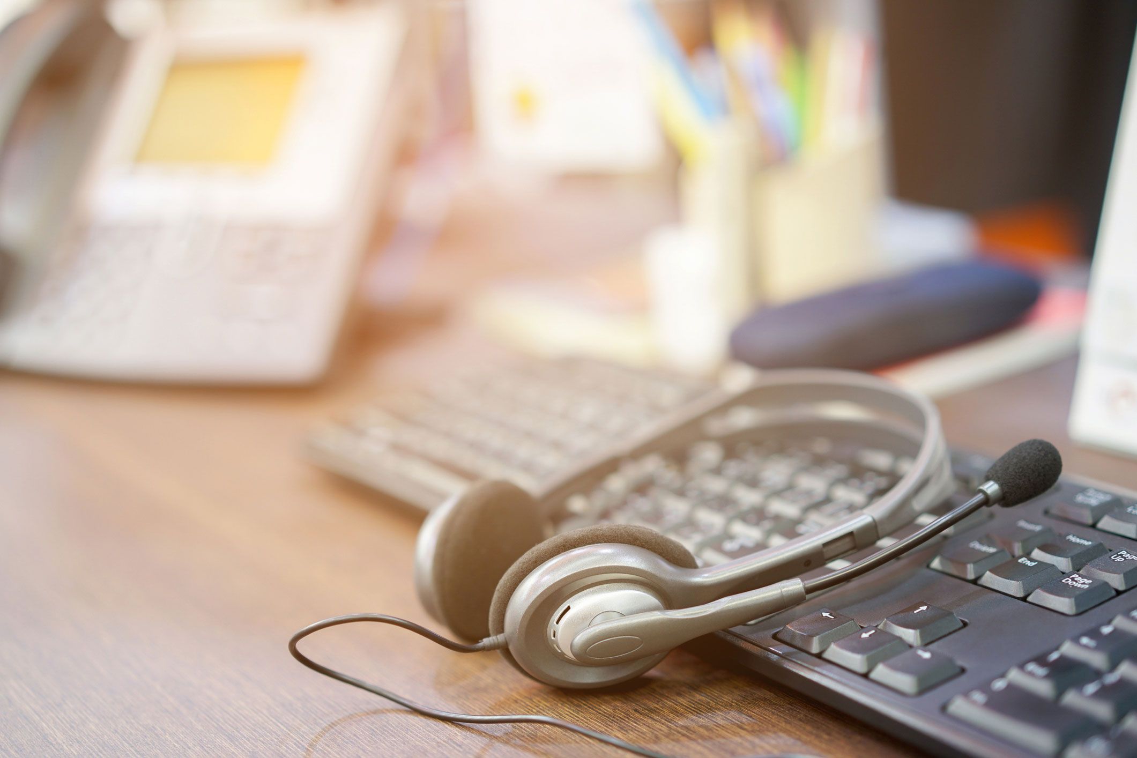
Is the yellow phone screen near (222, 111) or is the black foam microphone windscreen near (1026, 470) the farther one from the camera? Return JSON.
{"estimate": "yellow phone screen"}
How far do you reckon the yellow phone screen near (222, 111) is from the silver keyboard near (502, 426), in millimeters? Roughly is fine. Return JSON.
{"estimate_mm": 284}
Depth estimate for the headset ear cup near (576, 542), please. Measure in millimeters. Roughly is fine. Return JSON.
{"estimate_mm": 390}
Where along the depth axis is the silver keyboard near (502, 426), counting from the camera, in millimeters? Roughly is fine. Return JSON.
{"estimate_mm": 540}
Need depth of the point at (1106, 14) from the camera. Measure in millimeters. Roughly is fine. Return JSON.
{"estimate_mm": 917}
Give the range difference of the point at (970, 27) relative to the point at (299, 356). Measure in millimeters. Roughly is fine. Return JSON.
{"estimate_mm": 110}
